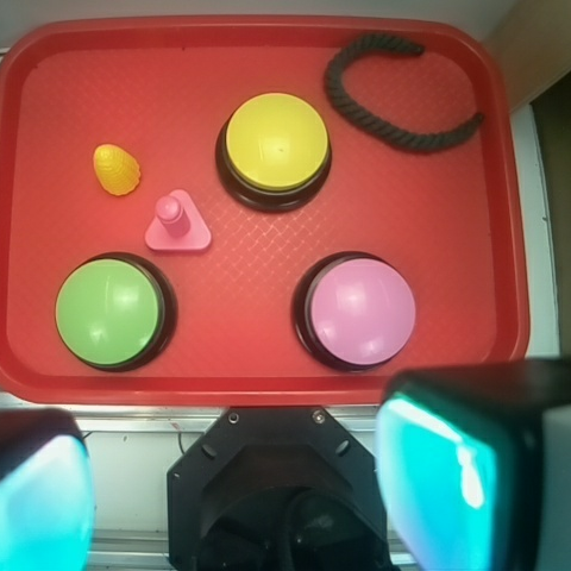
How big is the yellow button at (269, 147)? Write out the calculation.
Real span ≈ 7.0 cm
Opposite edges: (241, 176), (311, 106)
Span in pixels = √((311 − 241)² + (176 − 106)²) = 99 px
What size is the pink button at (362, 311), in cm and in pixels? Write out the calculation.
Real span ≈ 7.1 cm
Opposite edges: (362, 258), (362, 365)
Span in pixels = 365 − 258 = 107 px
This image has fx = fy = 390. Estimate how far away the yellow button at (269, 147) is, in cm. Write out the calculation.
Distance = focal length × real span / span in pixels = 390 × 7.0 / 99 = 27.6 cm
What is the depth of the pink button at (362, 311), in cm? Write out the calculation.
Distance = focal length × real span / span in pixels = 390 × 7.1 / 107 = 25.9 cm
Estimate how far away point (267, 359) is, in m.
0.290
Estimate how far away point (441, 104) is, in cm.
30.6
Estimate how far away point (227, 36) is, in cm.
30.4
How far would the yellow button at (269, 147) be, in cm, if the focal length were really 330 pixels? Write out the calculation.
Distance = focal length × real span / span in pixels = 330 × 7.0 / 99 = 23.3 cm
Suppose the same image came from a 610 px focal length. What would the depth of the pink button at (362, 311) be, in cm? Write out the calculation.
Distance = focal length × real span / span in pixels = 610 × 7.1 / 107 = 40.5 cm
